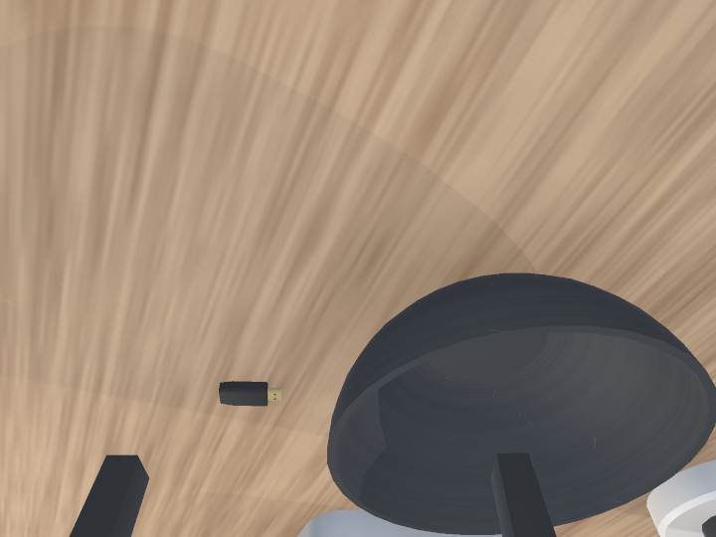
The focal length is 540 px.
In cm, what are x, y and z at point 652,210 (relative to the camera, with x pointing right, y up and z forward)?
(11.1, 2.2, 20.3)

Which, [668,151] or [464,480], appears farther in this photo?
[464,480]

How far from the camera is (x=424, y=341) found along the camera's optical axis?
0.549 ft

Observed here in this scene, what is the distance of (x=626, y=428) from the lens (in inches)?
9.26

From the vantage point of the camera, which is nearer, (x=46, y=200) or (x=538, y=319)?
(x=538, y=319)

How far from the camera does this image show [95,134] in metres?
0.176

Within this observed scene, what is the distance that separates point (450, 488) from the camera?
25.7 centimetres

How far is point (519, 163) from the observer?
0.617ft

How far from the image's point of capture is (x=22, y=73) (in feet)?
0.534

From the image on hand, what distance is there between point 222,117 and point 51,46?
0.051 meters

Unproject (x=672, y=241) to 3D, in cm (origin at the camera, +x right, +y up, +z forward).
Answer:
(12.4, 1.1, 21.3)

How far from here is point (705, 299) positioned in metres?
0.236

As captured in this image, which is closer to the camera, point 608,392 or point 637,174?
point 637,174

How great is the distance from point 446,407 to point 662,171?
142 mm

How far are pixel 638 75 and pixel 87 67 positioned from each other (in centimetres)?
16.9

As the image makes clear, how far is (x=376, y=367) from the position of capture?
17.6 cm

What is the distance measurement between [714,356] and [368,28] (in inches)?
9.00
